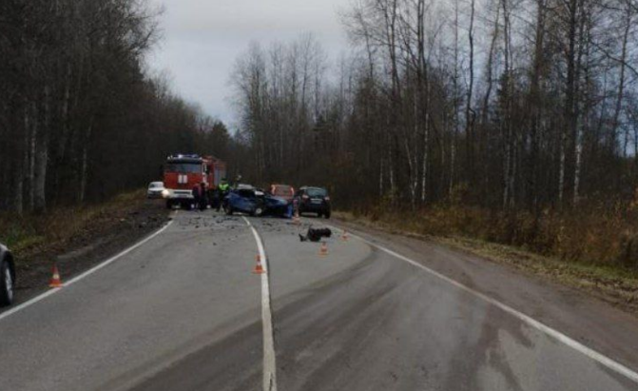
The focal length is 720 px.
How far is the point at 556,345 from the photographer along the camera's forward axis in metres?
8.25

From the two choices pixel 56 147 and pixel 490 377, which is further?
pixel 56 147

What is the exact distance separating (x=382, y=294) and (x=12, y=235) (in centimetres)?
1240

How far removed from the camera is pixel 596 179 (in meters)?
32.1

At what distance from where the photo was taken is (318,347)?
25.8ft

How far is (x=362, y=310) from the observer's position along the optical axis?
10.3 meters

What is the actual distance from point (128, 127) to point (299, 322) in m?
54.0

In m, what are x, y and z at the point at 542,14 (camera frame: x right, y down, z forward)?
(9.84, -7.95, 31.40)

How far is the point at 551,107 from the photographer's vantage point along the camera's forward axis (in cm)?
3285

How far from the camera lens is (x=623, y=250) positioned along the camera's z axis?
55.4ft

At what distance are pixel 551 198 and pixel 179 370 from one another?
23.4m

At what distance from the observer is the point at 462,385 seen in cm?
640

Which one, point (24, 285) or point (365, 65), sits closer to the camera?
point (24, 285)

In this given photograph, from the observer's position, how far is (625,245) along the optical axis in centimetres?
1686

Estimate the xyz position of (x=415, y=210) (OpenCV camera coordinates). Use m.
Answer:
(4.57, 0.72, 33.99)

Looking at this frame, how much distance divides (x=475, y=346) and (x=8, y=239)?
15.1 metres

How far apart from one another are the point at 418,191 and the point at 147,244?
23098 millimetres

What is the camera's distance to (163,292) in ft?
38.7

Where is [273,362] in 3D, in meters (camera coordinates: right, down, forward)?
(-0.45, 1.67, 7.14)

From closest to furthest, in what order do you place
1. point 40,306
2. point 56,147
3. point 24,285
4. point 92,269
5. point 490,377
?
point 490,377 < point 40,306 < point 24,285 < point 92,269 < point 56,147

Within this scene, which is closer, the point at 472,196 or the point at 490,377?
the point at 490,377

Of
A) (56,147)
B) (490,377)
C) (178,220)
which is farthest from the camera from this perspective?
(56,147)

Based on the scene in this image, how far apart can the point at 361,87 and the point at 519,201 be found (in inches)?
1011
